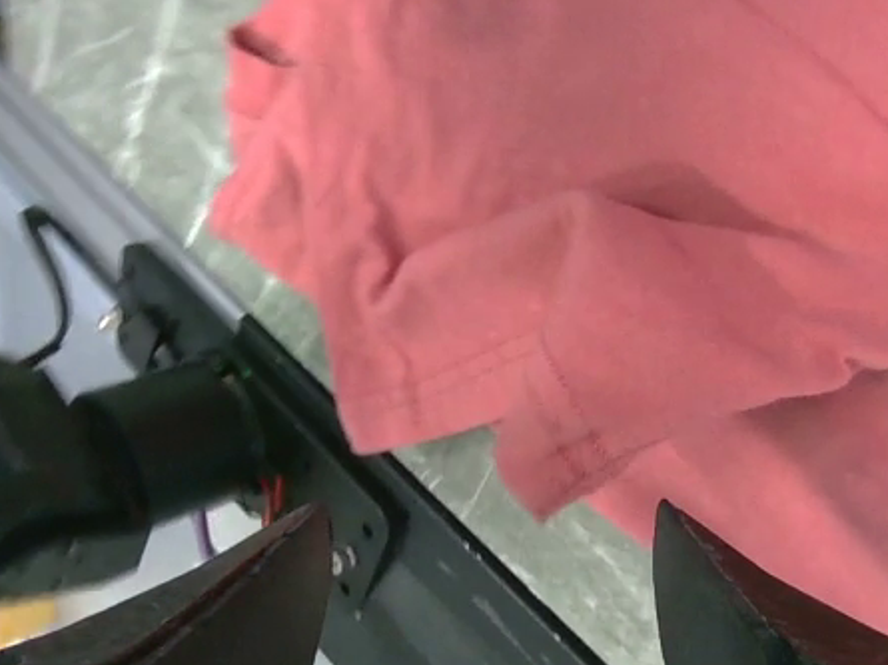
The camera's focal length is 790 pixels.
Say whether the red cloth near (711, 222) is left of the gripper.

no

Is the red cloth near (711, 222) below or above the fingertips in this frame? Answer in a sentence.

The red cloth near (711, 222) appears above the fingertips in the frame.

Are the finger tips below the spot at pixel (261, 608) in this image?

No.

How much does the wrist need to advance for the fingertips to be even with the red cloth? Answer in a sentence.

The along-axis distance from the fingertips to the red cloth works out to 8.3cm.

